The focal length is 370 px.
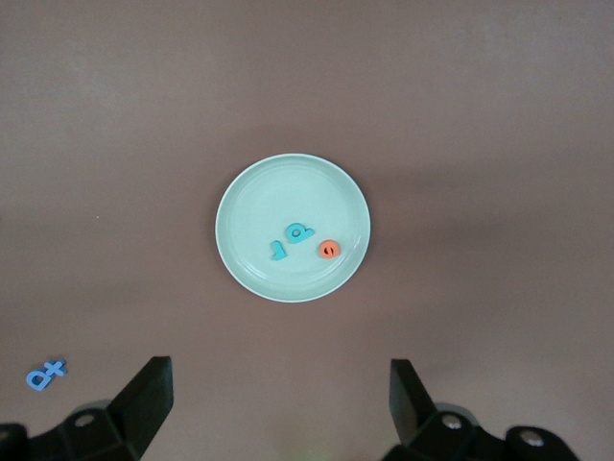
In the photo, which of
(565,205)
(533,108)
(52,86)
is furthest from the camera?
(565,205)

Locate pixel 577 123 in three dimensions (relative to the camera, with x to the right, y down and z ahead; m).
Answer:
(0.353, -0.143, 0.485)

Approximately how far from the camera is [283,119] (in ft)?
1.506

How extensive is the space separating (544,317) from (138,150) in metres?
0.628

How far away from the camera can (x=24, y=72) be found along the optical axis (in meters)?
0.426

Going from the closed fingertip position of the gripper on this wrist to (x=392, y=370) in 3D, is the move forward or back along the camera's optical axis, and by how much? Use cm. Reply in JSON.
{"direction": "back", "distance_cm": 2.4}

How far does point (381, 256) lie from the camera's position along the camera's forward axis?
520mm

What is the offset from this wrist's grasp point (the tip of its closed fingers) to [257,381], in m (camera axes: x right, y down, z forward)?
(-0.069, 0.170, 0.403)

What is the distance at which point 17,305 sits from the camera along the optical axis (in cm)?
50.6

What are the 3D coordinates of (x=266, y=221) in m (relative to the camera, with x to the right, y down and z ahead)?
(-0.057, -0.014, 0.488)

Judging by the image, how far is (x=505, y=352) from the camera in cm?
58.0

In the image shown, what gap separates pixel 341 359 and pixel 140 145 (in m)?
0.410

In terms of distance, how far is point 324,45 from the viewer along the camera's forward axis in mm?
438

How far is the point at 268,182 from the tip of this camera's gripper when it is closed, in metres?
0.335

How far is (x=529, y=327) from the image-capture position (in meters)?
0.569

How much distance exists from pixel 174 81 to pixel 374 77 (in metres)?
0.241

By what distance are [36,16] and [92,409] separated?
1.585 feet

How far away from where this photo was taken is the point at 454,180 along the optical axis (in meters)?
0.496

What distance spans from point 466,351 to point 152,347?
476 mm

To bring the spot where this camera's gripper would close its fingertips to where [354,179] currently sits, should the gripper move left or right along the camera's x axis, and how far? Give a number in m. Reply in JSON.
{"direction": "right", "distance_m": 0.070}

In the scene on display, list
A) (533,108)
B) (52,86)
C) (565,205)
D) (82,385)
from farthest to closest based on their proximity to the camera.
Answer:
(82,385) > (565,205) > (533,108) > (52,86)

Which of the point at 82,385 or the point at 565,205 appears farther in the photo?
the point at 82,385

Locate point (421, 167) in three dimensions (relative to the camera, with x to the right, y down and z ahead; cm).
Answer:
(14.8, -8.5, 48.8)

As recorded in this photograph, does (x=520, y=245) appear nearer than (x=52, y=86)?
No

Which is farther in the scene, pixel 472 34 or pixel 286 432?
pixel 286 432

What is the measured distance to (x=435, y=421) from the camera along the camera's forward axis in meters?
0.106
